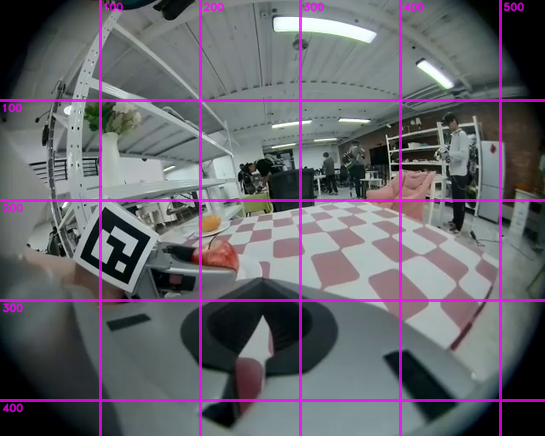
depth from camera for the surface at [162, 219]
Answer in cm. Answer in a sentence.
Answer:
In this image, the depth of the surface at [162, 219] is roughly 348.3 centimetres.
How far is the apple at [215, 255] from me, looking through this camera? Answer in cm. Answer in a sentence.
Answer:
Along the camera's viewing axis, the apple at [215, 255] is 17.7 centimetres out.
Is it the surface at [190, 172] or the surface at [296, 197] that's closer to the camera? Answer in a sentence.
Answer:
Between the surface at [190, 172] and the surface at [296, 197], the one more in the foreground is the surface at [296, 197].
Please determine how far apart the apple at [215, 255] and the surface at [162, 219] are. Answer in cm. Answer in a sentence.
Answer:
Going straight from the apple at [215, 255] to the surface at [162, 219] covers 462.3 centimetres.
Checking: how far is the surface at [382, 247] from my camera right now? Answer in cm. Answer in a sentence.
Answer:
The depth at the surface at [382, 247] is 20.6 centimetres.
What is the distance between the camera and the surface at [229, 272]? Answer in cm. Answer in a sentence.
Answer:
The distance between the lens and the surface at [229, 272] is 16.1 centimetres.
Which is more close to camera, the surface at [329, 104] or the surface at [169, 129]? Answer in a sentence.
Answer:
Depth-wise, of the surface at [329, 104] and the surface at [169, 129], the nearer is the surface at [169, 129].
